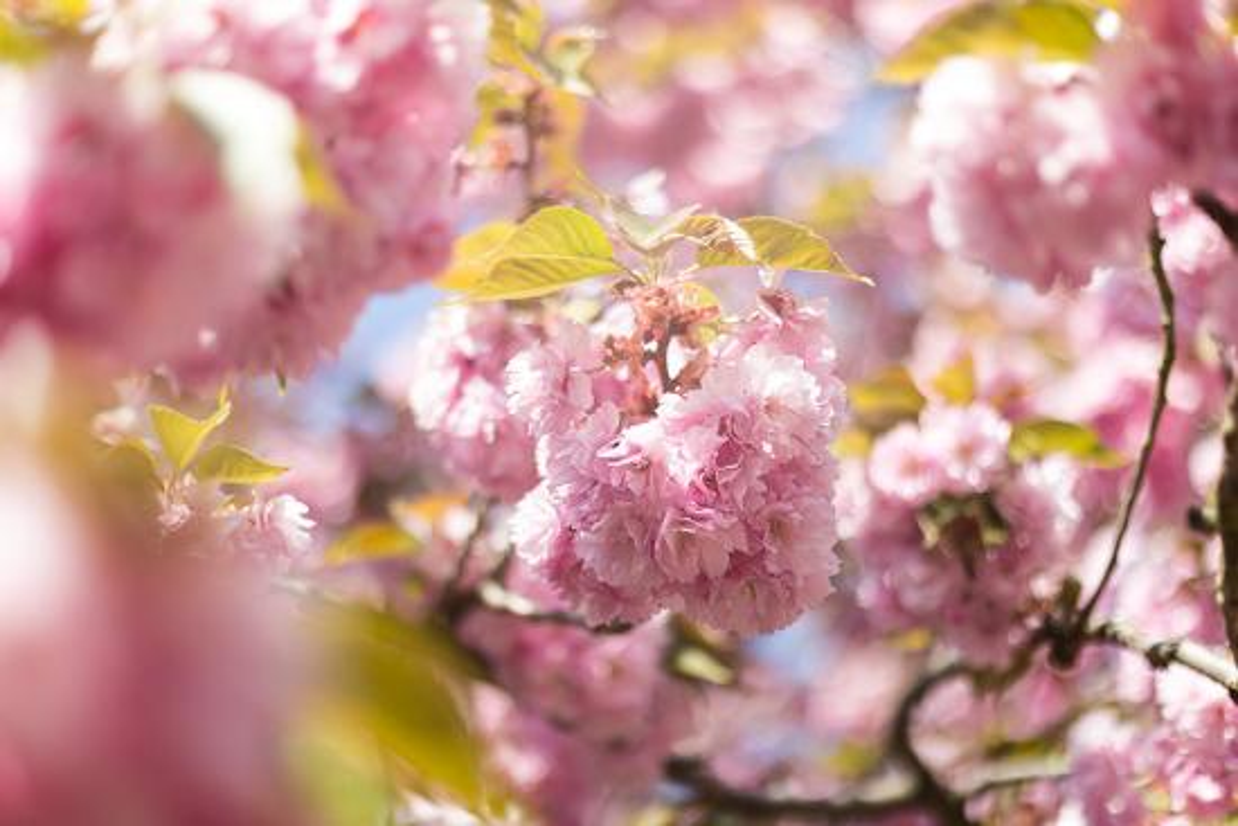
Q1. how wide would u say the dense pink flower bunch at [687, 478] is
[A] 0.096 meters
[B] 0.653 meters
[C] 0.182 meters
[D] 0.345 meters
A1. [A] 0.096 meters

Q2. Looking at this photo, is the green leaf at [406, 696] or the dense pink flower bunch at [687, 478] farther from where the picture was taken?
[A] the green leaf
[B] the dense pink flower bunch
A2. [B] the dense pink flower bunch

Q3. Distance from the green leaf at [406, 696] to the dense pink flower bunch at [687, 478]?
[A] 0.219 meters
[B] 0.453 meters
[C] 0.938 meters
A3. [A] 0.219 meters

